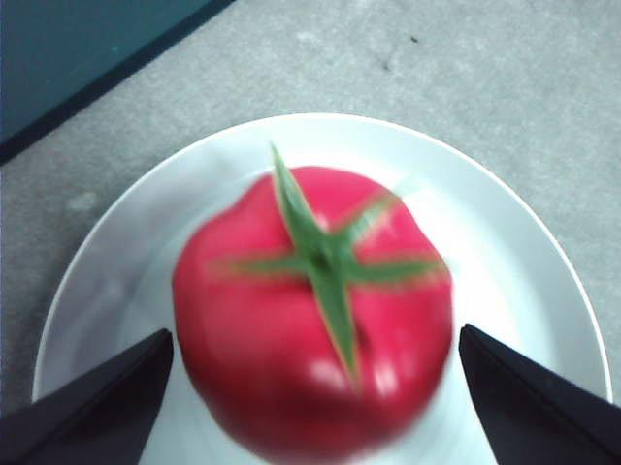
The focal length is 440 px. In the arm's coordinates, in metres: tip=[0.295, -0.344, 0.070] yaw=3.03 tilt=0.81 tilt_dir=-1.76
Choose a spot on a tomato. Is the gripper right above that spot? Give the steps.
Tomato: at (315, 310)
Going straight down, the gripper lands at: (321, 338)
Error right in the picture ~ -0.003 m
Error up in the picture ~ 0.001 m
Picture right, in the arm's axes = (cos(yaw), sin(yaw)) = (cos(3.03), sin(3.03)) = (-0.994, 0.111)
Picture up, in the arm's axes = (-sin(yaw), cos(yaw)) = (-0.111, -0.994)
Move = error right * picture right + error up * picture up = -0.003 * (-0.994, 0.111) + 0.001 * (-0.111, -0.994) = (0.003, -0.001) m
Target = tip + move = (0.295, -0.344) + (0.003, -0.001) = (0.298, -0.345) m
Distance to move = sqrt(0.003**2 + (-0.001)**2) = 0.003 m
Lined up (within 0.02 m)? 0.003 < 0.02, so yes
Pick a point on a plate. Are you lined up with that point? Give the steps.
Plate: at (505, 223)
Going straight down, the gripper lands at: (321, 338)
Error right in the picture ~ 0.077 m
Error up in the picture ~ 0.053 m
Picture right, in the arm's axes = (cos(yaw), sin(yaw)) = (cos(3.03), sin(3.03)) = (-0.994, 0.111)
Picture up, in the arm's axes = (-sin(yaw), cos(yaw)) = (-0.111, -0.994)
Move = error right * picture right + error up * picture up = 0.077 * (-0.994, 0.111) + 0.053 * (-0.111, -0.994) = (-0.082, -0.044) m
Target = tip + move = (0.295, -0.344) + (-0.082, -0.044) = (0.213, -0.388) m
Distance to move = sqrt((-0.082)**2 + (-0.044)**2) = 0.093 m
Lined up (within 0.02 m)? 0.093 >= 0.02, so no
